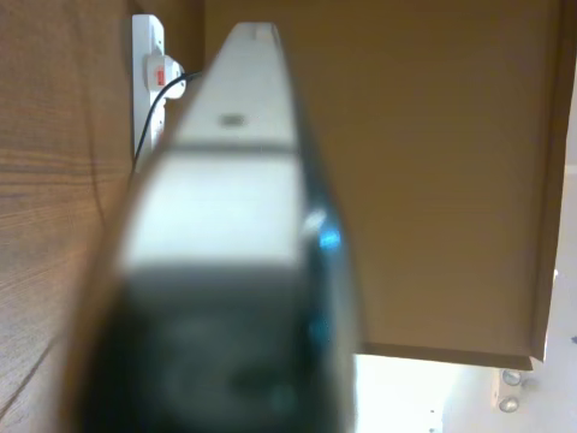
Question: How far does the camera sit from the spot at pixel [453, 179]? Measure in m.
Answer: From where the picture was taken, the spot at pixel [453, 179] is about 0.874 m away.

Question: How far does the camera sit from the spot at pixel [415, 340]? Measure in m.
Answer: From where the picture was taken, the spot at pixel [415, 340] is about 0.947 m away.

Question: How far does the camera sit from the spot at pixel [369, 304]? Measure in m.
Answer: From where the picture was taken, the spot at pixel [369, 304] is about 0.935 m away.

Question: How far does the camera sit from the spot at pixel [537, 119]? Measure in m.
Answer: From where the picture was taken, the spot at pixel [537, 119] is about 0.854 m away.

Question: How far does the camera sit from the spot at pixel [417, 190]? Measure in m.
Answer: From where the picture was taken, the spot at pixel [417, 190] is about 0.880 m away.

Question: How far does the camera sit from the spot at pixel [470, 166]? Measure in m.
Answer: From where the picture was taken, the spot at pixel [470, 166] is about 0.869 m away.

